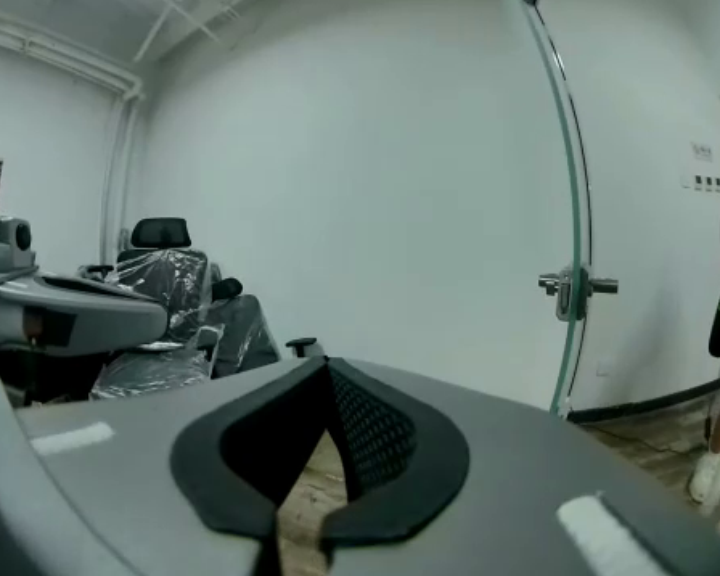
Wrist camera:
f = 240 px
the spot at pixel (267, 177) ↔ the spot at pixel (489, 343) distance (meters) = 1.6
deeper of the spot at pixel (267, 177) and the spot at pixel (489, 343) = spot at pixel (267, 177)
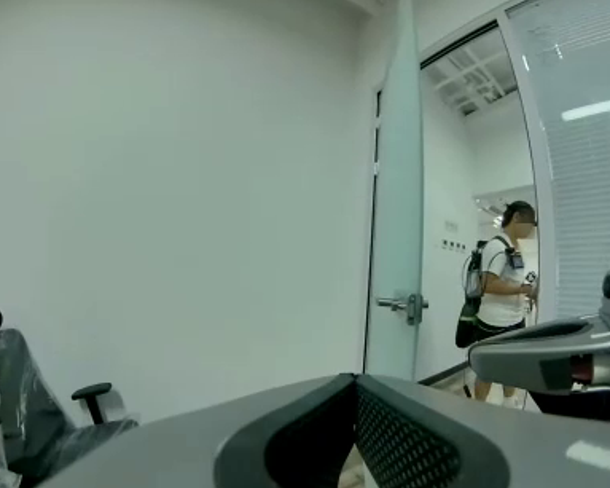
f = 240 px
the spot at pixel (309, 214) ↔ the spot at pixel (441, 55) distance (meters) = 1.2
deeper of the spot at pixel (446, 273) and the spot at pixel (335, 220) = spot at pixel (446, 273)
